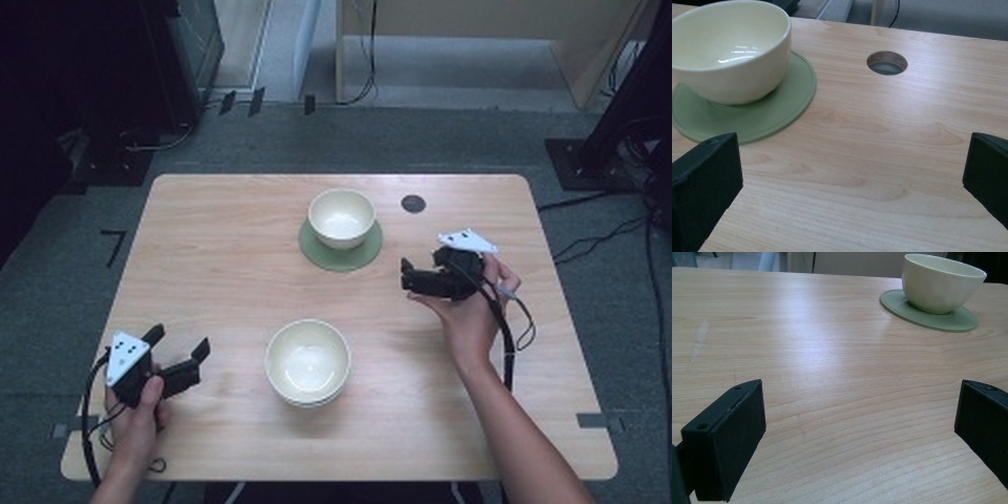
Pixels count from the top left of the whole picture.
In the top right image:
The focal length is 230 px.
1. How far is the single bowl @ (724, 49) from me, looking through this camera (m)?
~0.256m
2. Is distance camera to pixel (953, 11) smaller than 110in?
Yes
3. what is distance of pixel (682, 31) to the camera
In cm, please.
~21.9cm
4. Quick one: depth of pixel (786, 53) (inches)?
~8.4in
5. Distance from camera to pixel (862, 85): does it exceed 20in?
No
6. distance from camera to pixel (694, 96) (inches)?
~9.5in
